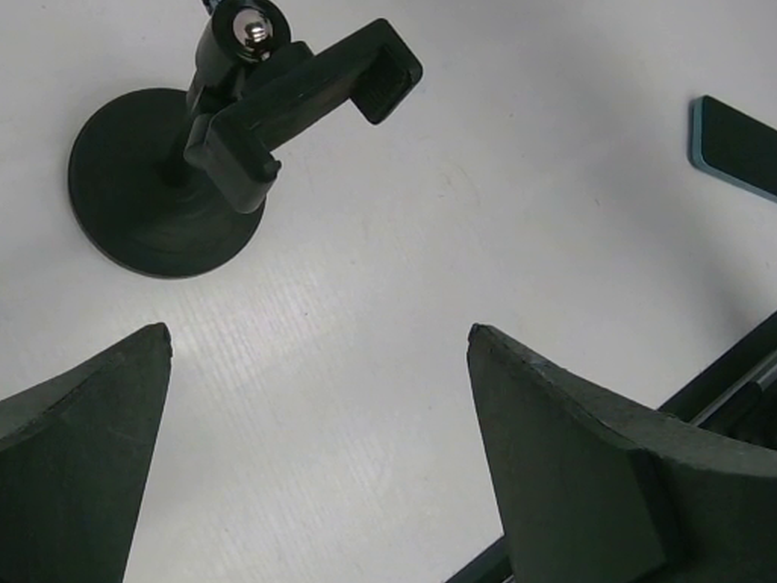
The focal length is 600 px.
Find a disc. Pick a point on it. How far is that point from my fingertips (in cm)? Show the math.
Where the fingertips would meet: pixel (317, 338), depth ~ 14.9 cm
Disc: pixel (164, 226), depth ~ 33.1 cm
Ahead = object depth - fingertip depth = 33.1 - 14.9 = 18.2 cm
Right of the fingertips ~ -8.8 cm
Down from the fingertips ~ -4.2 cm
Distance = sqrt(ahead**2 + right**2 + down**2) = sqrt(18.2**2 + (-8.8)**2 + (-4.2)**2) = 20.6 cm
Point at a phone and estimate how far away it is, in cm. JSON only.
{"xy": [739, 150], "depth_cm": 54.1}
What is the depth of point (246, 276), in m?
0.357
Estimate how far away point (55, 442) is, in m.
0.088
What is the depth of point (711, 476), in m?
0.056
